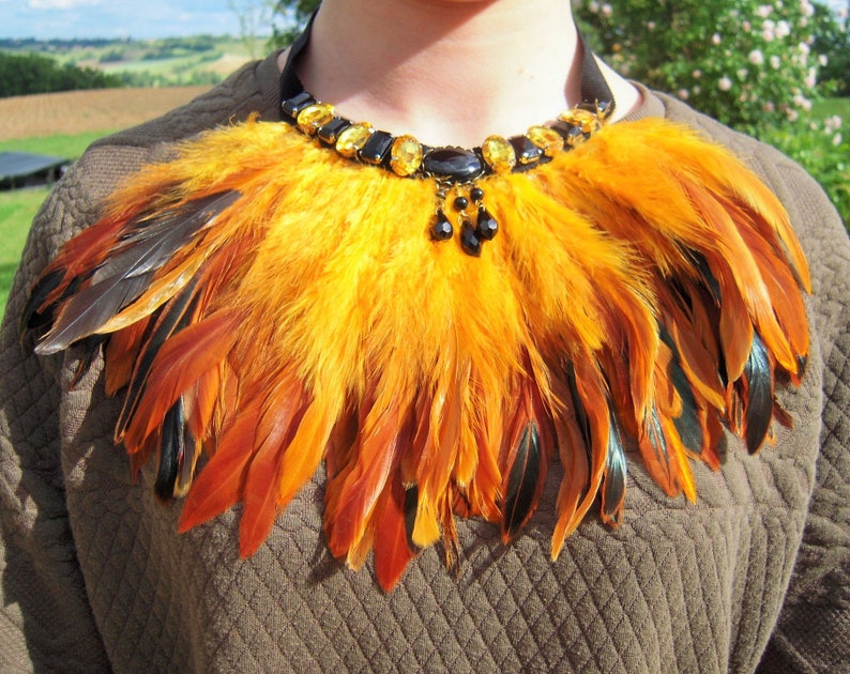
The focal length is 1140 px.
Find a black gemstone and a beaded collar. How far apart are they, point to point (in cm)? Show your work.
Black gemstone: pixel (453, 164), depth ~ 51.6 cm
Beaded collar: pixel (448, 158), depth ~ 51.7 cm
Difference in the image plane ~ 0.4 cm
Depth difference = 51.7 - 51.6 = 0.1 cm
Straight-line distance = sqrt(difference in the image plane**2 + depth difference**2) = sqrt(0.4**2 + 0.1**2) = 0.4 cm
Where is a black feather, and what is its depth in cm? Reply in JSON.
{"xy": [130, 269], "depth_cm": 50.3}
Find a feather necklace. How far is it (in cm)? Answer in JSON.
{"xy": [430, 319], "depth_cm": 48.2}
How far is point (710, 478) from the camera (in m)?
0.507
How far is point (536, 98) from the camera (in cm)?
54.7
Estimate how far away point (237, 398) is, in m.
0.491
